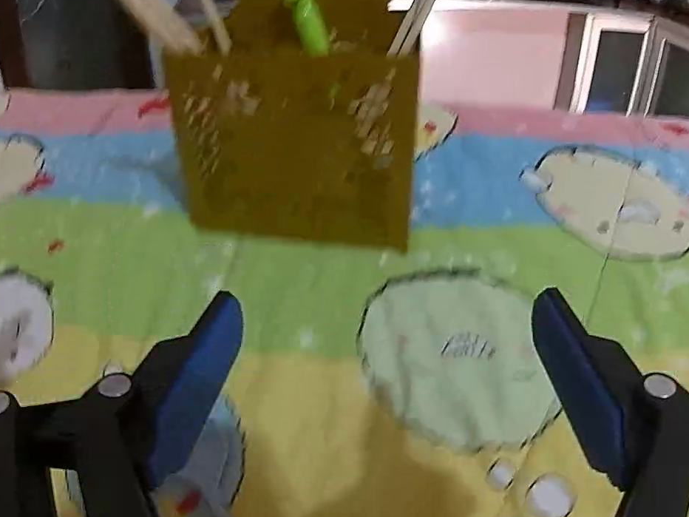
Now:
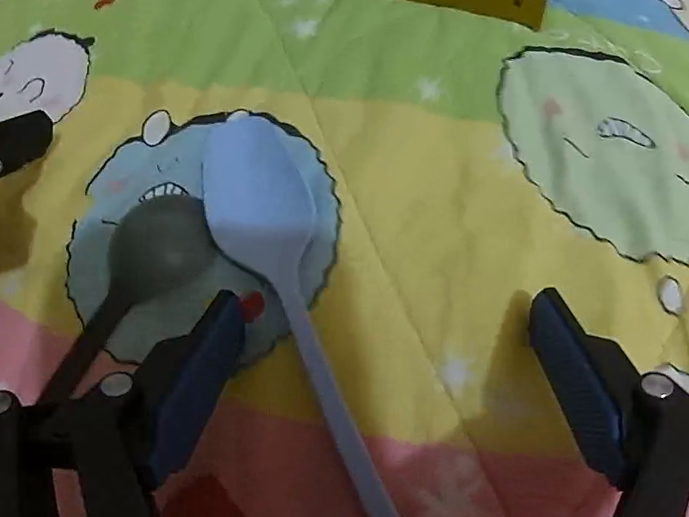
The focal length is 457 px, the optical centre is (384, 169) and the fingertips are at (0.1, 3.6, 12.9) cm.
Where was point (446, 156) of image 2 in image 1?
[318, 392]
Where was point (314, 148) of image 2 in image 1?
[224, 394]
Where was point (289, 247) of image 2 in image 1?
[211, 468]
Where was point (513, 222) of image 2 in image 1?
[367, 440]
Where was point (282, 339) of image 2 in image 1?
out of view
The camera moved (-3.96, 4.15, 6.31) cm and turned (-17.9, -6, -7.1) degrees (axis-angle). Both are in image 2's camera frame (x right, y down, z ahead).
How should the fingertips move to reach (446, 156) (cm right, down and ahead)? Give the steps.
In image 1: (318, 392)
Lens distortion: too large to triangulate
Depth by eye ~ 15.8 cm
Right of the camera = (x - centre x) * depth / focal length = (446 - 384) * 15.8 / 457 = 2.1 cm
Down from the camera = (y - centre y) * depth / focal length = (156 - 169) * 15.8 / 457 = -0.4 cm
From the fingertips = (right, down, depth) - fingertips = (2.1, -0.4, 15.8) - (0.1, 3.6, 12.9) = (2.0, -4.0, 2.9) cm
Between the fingers? no
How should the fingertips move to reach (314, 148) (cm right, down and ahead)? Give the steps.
In image 1: (224, 394)
Lens distortion: too large to triangulate
Depth by eye ~ 15.8 cm
Right of the camera = (x - centre x) * depth / focal length = (314 - 384) * 15.8 / 457 = -2.4 cm
Down from the camera = (y - centre y) * depth / focal length = (148 - 169) * 15.8 / 457 = -0.7 cm
From the fingertips = (right, down, depth) - fingertips = (-2.4, -0.7, 15.8) - (0.1, 3.6, 12.9) = (-2.5, -4.3, 2.9) cm
Between the fingers? no
